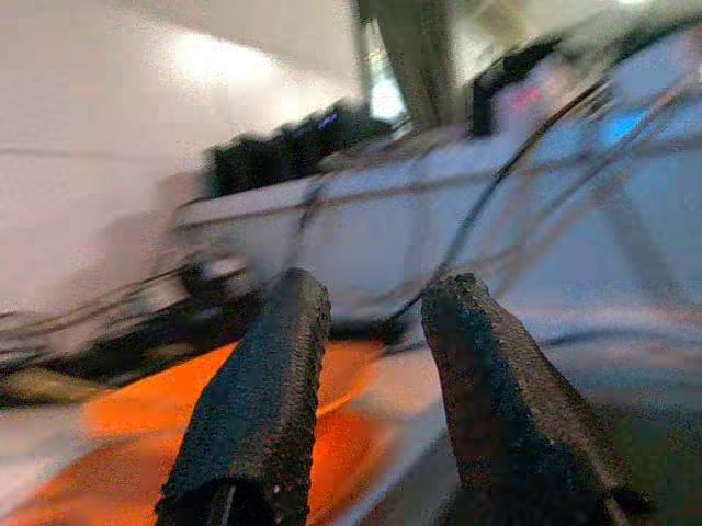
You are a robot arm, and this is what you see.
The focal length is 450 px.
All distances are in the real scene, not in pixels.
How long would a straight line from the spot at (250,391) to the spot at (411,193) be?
49.3 cm
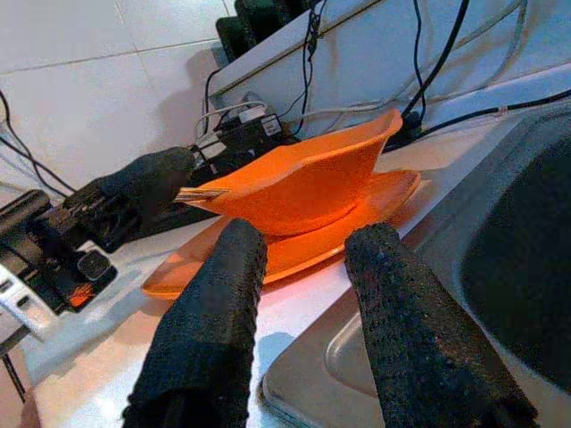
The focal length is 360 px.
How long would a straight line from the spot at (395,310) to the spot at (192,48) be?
90.7 cm
